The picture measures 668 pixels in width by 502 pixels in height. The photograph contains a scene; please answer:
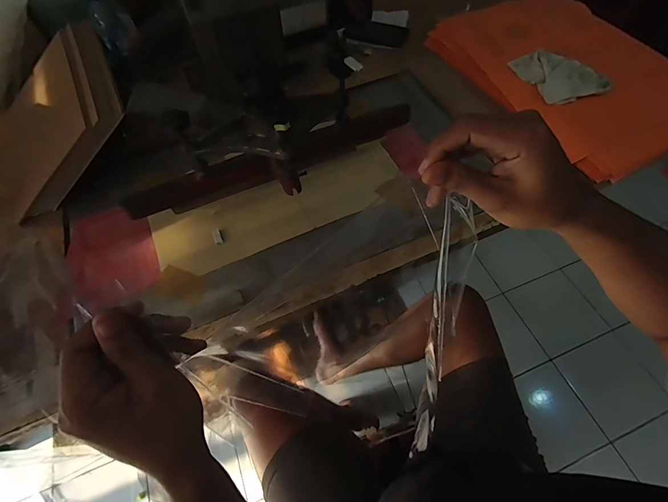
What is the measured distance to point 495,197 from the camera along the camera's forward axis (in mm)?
260

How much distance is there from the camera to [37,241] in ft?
1.94

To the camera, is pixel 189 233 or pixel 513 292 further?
pixel 513 292

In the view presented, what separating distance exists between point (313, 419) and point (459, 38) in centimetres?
91.3

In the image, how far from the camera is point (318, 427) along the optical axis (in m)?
0.70

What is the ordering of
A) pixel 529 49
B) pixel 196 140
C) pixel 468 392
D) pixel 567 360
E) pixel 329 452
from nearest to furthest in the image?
pixel 196 140 < pixel 468 392 < pixel 329 452 < pixel 529 49 < pixel 567 360

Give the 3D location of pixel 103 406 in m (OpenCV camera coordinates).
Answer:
(-0.147, 0.099, 0.220)

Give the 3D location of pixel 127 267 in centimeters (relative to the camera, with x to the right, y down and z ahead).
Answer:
(-33.1, 2.6, 55.3)

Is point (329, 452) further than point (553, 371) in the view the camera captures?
No

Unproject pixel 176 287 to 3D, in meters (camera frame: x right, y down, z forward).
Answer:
(-0.244, 0.056, 0.534)

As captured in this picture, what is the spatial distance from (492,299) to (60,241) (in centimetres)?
149.7

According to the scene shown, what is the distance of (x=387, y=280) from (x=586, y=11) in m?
0.99

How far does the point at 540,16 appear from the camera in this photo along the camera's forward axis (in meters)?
0.80

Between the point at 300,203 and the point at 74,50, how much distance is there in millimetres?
529

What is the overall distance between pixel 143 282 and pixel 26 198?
347 millimetres

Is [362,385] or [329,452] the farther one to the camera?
[362,385]

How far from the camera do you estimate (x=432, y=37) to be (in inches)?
32.88

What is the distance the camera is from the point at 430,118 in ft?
2.31

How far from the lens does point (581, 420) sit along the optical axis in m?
1.28

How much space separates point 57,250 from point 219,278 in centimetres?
29.0

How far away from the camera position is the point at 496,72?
733 millimetres

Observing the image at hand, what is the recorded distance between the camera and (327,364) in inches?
41.58

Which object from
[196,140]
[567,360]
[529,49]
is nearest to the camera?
[196,140]
